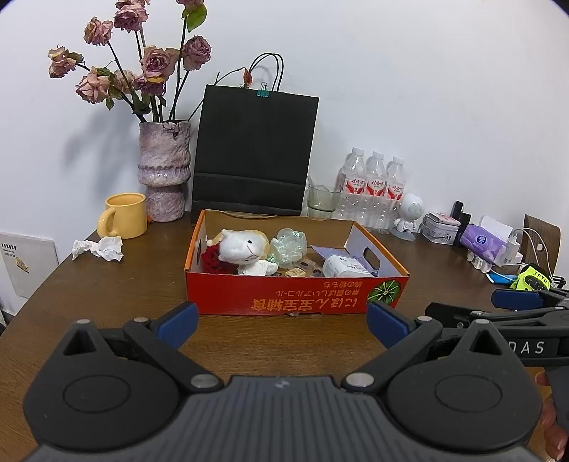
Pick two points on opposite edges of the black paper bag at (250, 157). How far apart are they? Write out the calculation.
True size ≈ 25.1 cm
Opposite edges: (195, 150), (308, 166)
Apparent size = √((308 − 195)² + (166 − 150)²) = 114 px
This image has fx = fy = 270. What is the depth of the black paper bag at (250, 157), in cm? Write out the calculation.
Distance = focal length × true size / apparent size = 270 × 25.1 / 114 = 59.4 cm
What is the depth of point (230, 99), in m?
0.51
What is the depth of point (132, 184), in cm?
65.4
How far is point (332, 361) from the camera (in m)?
0.30
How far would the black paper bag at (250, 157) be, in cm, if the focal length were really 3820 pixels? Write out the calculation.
Distance = focal length × true size / apparent size = 3820 × 25.1 / 114 = 841.1 cm
